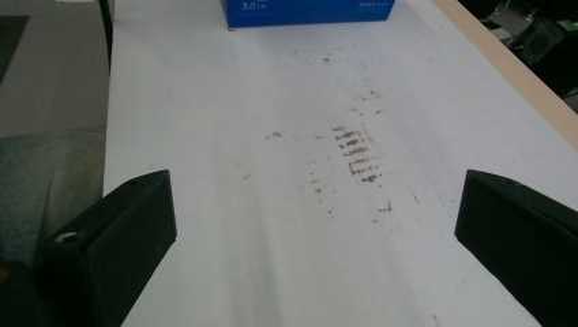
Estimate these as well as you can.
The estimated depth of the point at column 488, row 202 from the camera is 3.2 inches.
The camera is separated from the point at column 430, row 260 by 9.9 inches.
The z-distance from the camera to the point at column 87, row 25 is 54.0 inches.
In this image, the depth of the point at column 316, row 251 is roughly 9.7 inches.
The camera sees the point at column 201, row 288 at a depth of 8.7 inches.
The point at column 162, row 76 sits 13.3 inches from the camera.
